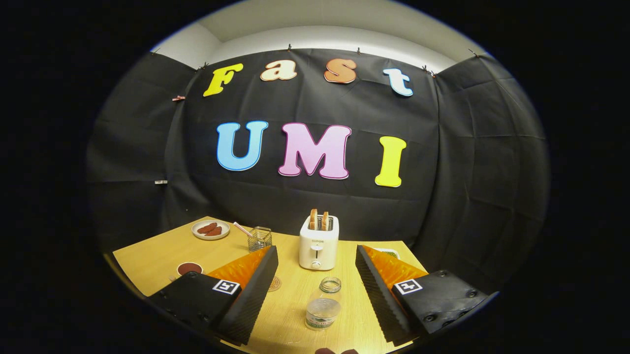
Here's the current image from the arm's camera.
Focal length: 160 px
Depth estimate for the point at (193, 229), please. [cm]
About 57 cm.

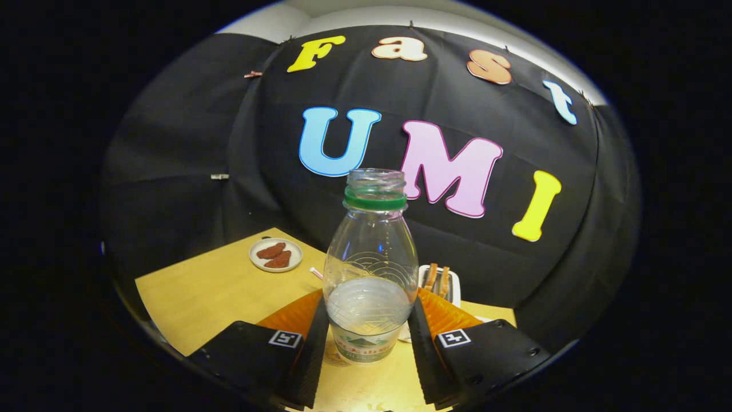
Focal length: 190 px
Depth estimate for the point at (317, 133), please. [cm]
About 66 cm.

